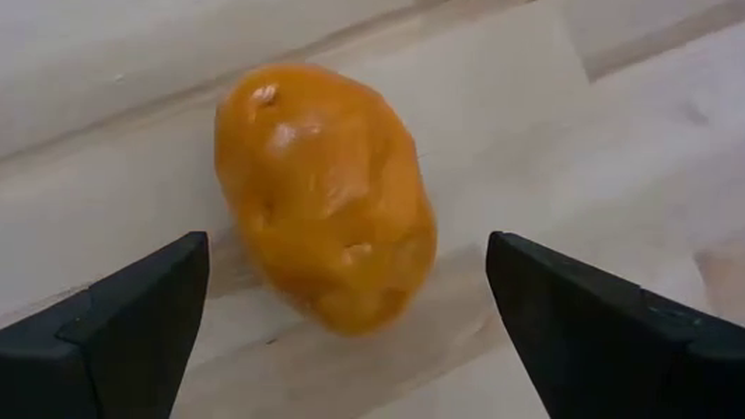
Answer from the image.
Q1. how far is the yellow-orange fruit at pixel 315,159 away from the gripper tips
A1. The gap is 3.1cm.

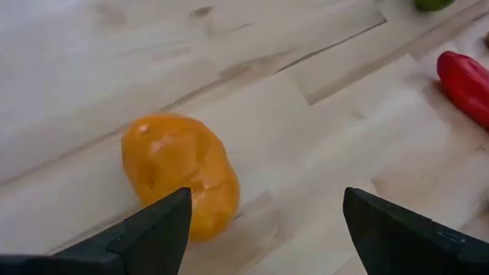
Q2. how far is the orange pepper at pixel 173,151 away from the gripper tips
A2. The gap is 7.5cm.

